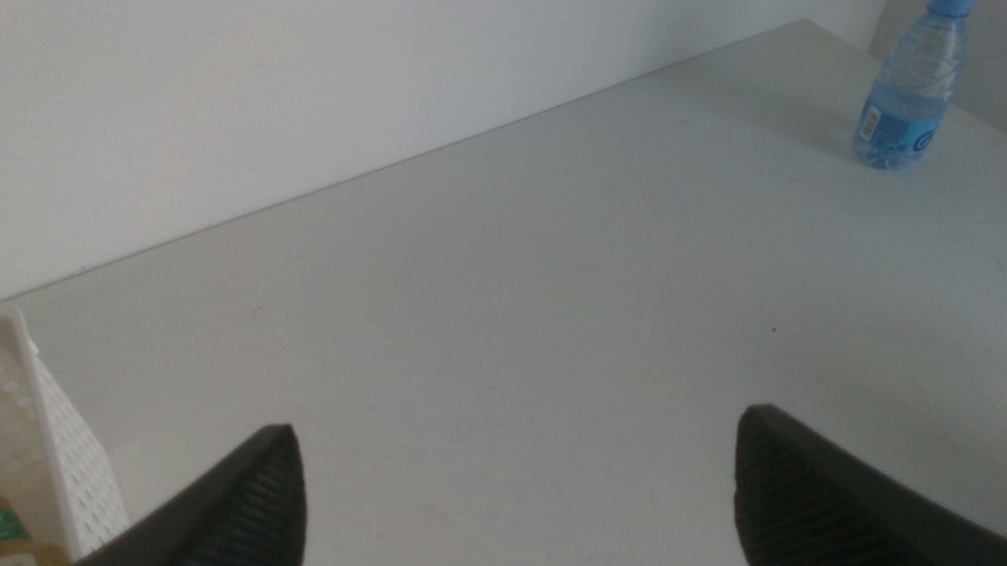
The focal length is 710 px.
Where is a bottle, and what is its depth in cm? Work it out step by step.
Location: (907, 102)
Edge pixels: (882, 65), (951, 96)
Apparent span = √((951 - 882)² + (96 - 65)²) = 76 px
Physical span ≈ 6.2 cm
Distance = focal length × physical span / apparent span = 710 × 6.2 / 76 = 57.9 cm
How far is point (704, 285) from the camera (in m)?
0.59
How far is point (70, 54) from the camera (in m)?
0.51
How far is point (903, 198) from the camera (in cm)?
64.6
